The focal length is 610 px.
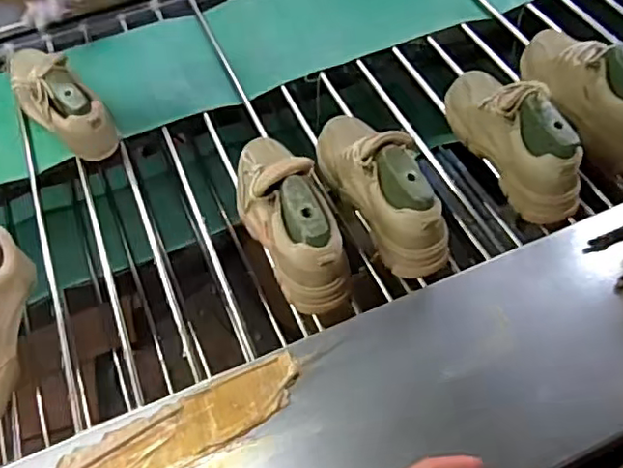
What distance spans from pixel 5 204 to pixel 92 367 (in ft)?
1.40

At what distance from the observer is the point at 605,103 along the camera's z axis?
85.8 centimetres

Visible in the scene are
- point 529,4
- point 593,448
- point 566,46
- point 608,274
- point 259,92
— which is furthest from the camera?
point 529,4

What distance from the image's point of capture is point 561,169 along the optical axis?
0.78 meters

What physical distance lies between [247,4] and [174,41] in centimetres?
18.7

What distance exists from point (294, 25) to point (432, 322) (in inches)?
29.36

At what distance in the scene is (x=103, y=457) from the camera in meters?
0.64

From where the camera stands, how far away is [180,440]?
2.100 ft

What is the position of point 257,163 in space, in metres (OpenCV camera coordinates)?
(-0.070, -0.090, 0.784)

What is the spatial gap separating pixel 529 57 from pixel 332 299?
561mm

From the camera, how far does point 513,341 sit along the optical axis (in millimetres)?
682

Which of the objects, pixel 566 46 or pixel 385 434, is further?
pixel 566 46

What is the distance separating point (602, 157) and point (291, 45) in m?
0.58

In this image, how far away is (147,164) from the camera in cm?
131.6

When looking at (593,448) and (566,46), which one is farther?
(566,46)

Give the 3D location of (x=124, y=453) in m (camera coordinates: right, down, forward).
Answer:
(-0.196, 0.229, 0.637)

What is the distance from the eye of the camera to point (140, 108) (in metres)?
1.04

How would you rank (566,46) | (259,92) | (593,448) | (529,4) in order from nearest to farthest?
(593,448) < (566,46) < (259,92) < (529,4)

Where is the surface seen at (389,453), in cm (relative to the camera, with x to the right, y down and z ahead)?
(8.2, 23.0, 63.8)

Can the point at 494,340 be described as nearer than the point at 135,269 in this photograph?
Yes

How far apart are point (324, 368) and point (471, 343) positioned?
169 millimetres

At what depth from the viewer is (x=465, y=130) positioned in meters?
0.92

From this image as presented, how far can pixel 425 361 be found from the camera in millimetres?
674
